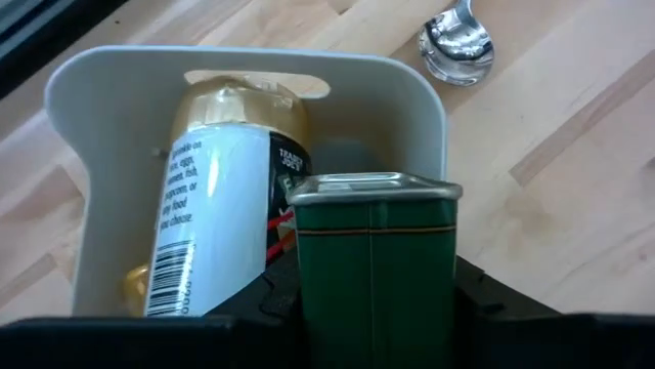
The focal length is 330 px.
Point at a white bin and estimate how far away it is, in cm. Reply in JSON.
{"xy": [115, 90], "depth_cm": 12.4}
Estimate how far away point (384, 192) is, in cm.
6.2
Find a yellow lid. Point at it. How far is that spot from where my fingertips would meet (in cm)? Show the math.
Where the fingertips would meet: pixel (361, 245), depth ≈ 11.0 cm
Yellow lid: pixel (228, 98), depth ≈ 11.7 cm
Forward = object depth - fingertip depth = 11.7 - 11.0 = 0.7 cm
Right of the fingertips ≈ -4.6 cm
Down from the fingertips ≈ -5.0 cm
Total distance = √(forward² + right² + down²) = √(0.7² + (-4.6)² + (-5.0)²) = 6.8 cm
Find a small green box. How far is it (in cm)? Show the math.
Pixel: (376, 218)
Edges: (301, 270), (453, 270)
Span in the image = 453 - 301 = 152 px
Real span ≈ 2.9 cm
Depth = focal length × real span / span in the image = 330 × 2.9 / 152 = 6.3 cm
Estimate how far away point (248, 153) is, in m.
0.112
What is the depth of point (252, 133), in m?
0.114
